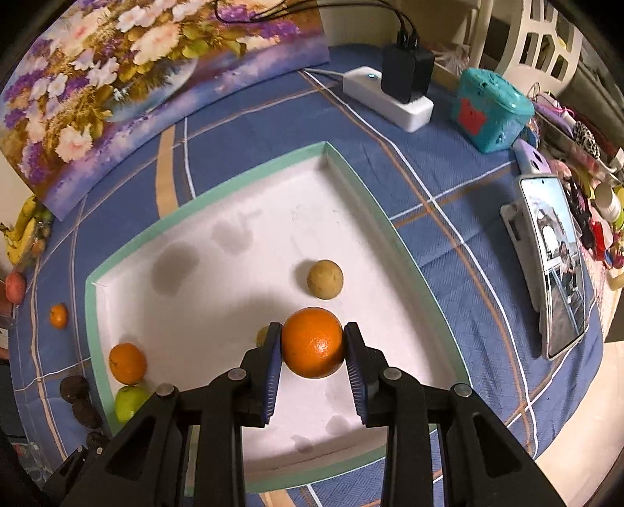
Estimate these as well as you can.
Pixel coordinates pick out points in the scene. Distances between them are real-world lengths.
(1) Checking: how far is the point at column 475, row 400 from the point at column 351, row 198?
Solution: It comes to 16.9 cm.
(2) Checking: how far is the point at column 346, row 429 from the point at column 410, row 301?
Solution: It comes to 10.3 cm.
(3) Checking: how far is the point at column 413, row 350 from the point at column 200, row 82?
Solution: It comes to 41.4 cm.
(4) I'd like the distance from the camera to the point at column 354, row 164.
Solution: 20.5 cm, roughly.
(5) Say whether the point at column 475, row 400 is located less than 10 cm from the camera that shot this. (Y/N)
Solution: Y
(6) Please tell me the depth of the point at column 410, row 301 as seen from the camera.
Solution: About 16.1 cm from the camera.
